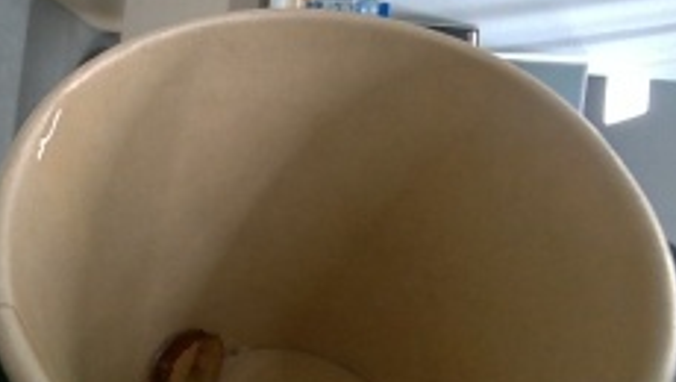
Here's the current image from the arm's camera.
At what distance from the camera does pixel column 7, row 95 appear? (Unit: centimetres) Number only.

151.2

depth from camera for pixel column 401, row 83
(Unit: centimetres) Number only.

10.2

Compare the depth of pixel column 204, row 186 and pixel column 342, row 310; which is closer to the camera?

pixel column 204, row 186

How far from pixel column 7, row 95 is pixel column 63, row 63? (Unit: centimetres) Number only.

31.8

